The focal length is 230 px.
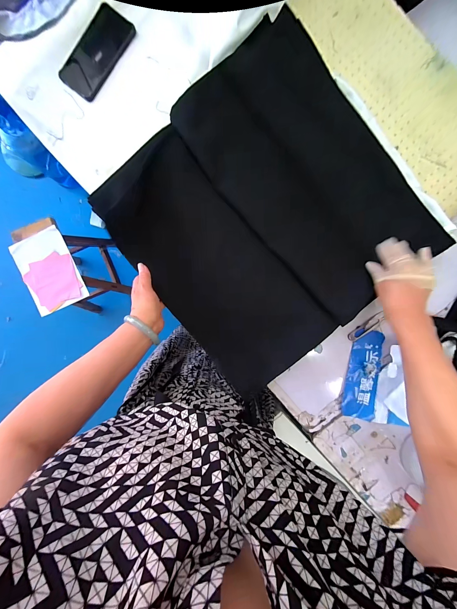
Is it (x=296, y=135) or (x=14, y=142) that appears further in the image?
(x=14, y=142)

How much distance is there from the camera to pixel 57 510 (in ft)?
0.511

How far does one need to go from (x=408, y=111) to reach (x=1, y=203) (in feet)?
6.035

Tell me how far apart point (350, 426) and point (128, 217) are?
2.050 ft

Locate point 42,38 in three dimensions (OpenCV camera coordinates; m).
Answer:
(-0.357, -0.507, 0.444)

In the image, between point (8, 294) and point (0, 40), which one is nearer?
point (0, 40)

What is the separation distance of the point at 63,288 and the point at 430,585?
43.16 inches

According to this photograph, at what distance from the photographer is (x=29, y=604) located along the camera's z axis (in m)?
0.112

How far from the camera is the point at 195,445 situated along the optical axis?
8.61 inches

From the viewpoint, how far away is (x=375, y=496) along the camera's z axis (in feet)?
1.700

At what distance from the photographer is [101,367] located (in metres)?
0.329

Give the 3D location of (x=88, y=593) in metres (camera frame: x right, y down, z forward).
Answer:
(-0.077, 0.159, 0.123)

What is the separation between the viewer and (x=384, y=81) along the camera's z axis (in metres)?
0.460

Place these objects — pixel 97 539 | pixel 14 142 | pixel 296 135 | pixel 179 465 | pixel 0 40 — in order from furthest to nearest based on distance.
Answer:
pixel 14 142 → pixel 0 40 → pixel 296 135 → pixel 179 465 → pixel 97 539

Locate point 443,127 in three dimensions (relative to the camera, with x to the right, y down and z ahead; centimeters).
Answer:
(42.0, -34.6, 46.5)

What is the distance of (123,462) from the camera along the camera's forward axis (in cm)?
19.6

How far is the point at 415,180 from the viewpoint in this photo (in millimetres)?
470

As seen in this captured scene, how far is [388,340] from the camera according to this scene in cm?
48.7

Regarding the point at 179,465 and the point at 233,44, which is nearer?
the point at 179,465

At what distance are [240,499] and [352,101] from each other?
0.631 meters

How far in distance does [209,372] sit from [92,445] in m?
0.351

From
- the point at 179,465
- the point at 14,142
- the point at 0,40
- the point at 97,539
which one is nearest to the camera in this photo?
the point at 97,539

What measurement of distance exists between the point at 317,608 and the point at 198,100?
0.608 metres
